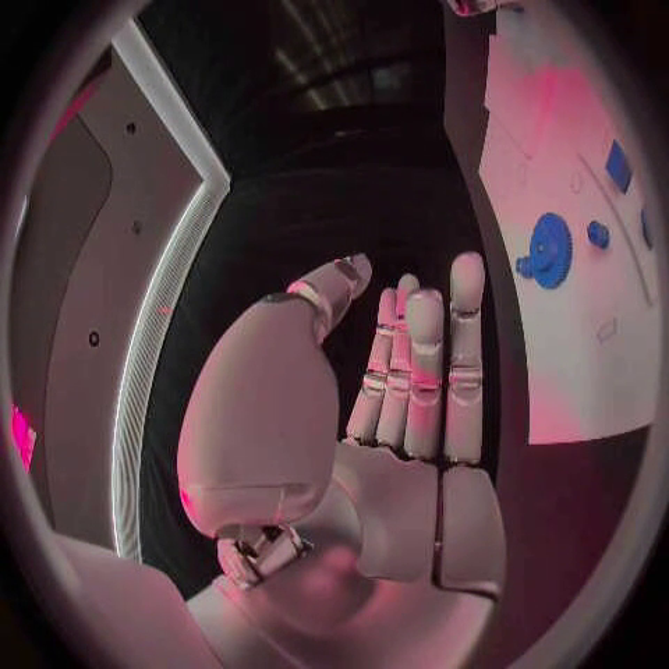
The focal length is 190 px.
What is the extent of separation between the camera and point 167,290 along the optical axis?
97.1 cm

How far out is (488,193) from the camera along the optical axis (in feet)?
0.794

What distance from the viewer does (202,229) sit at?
1.107 m

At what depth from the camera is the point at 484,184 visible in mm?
253

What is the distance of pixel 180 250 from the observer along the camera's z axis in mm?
1018
